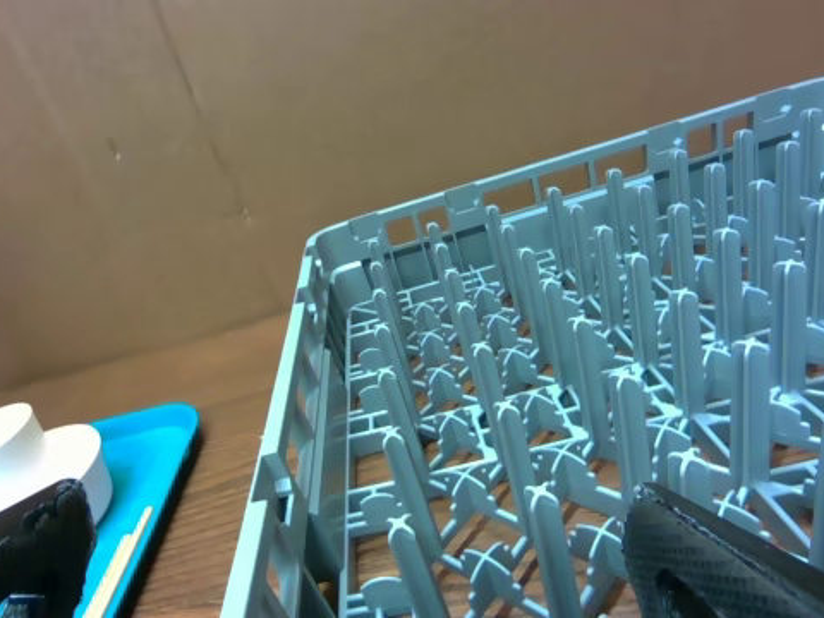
fingertip plane to the thin wooden stick seen at (122, 557) = 188mm
shift to point the fingers at the thin wooden stick seen at (122, 557) = left by 153mm, down by 227mm
fingertips to the teal tray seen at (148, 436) = 443mm
